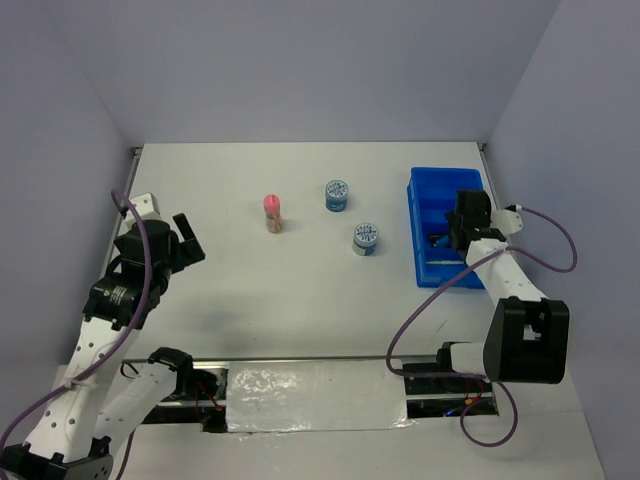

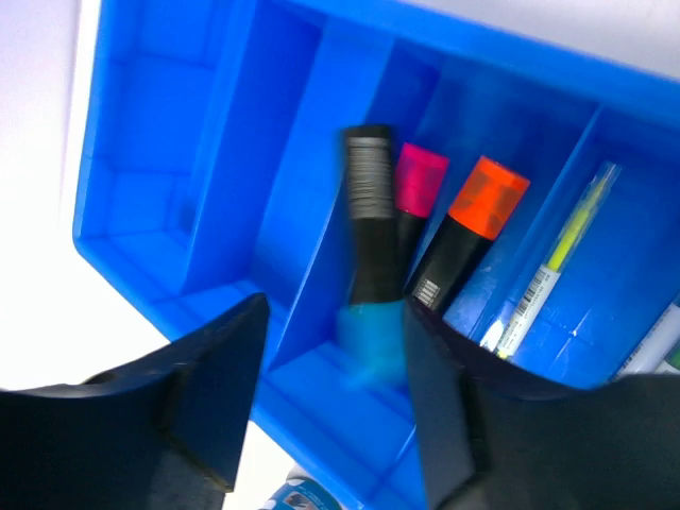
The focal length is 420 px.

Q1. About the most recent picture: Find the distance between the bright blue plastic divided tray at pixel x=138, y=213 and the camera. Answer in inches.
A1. 12.0

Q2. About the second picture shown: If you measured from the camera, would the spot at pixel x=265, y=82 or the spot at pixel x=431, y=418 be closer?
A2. spot at pixel x=431, y=418

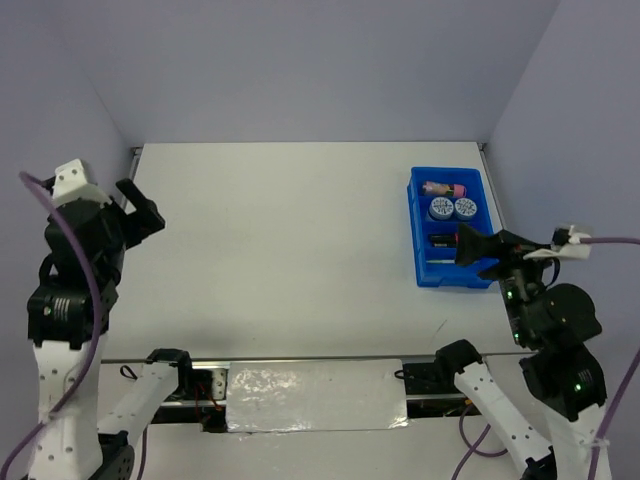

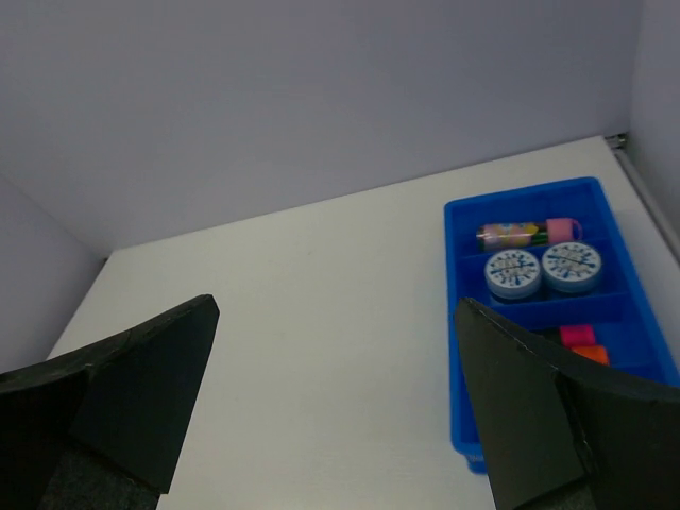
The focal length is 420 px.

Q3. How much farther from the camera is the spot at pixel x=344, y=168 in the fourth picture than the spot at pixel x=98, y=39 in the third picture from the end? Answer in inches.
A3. 22.1

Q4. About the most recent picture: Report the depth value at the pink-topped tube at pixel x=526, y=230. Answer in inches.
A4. 22.2

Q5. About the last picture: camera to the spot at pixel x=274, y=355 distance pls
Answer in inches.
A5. 24.8

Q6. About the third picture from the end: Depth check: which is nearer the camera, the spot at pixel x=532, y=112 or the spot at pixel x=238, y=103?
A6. spot at pixel x=532, y=112

